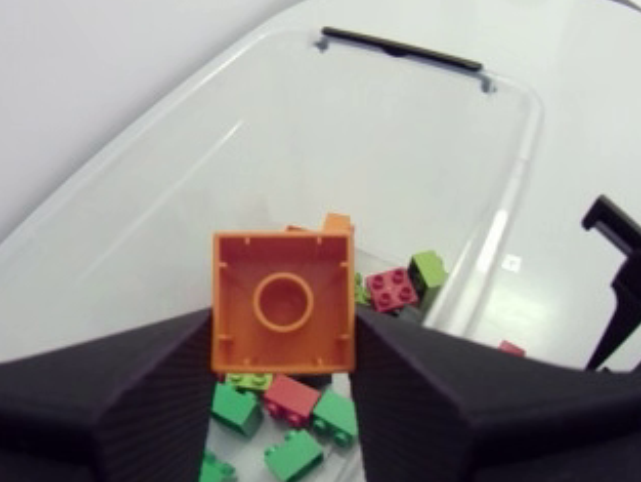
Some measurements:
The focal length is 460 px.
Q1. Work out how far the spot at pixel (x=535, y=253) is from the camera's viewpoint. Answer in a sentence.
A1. Measured from the camera, the spot at pixel (x=535, y=253) is 37.7 centimetres away.

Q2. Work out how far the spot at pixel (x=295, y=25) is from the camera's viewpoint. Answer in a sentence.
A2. Measured from the camera, the spot at pixel (x=295, y=25) is 66.3 centimetres away.

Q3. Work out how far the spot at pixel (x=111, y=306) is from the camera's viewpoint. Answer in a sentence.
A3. Measured from the camera, the spot at pixel (x=111, y=306) is 23.9 centimetres away.

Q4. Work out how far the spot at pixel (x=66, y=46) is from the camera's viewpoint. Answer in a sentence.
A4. Measured from the camera, the spot at pixel (x=66, y=46) is 41.7 centimetres away.

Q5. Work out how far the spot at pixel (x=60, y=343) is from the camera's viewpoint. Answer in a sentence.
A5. Measured from the camera, the spot at pixel (x=60, y=343) is 21.2 centimetres away.

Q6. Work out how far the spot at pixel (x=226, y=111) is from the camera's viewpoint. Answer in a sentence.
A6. Measured from the camera, the spot at pixel (x=226, y=111) is 27.4 centimetres away.

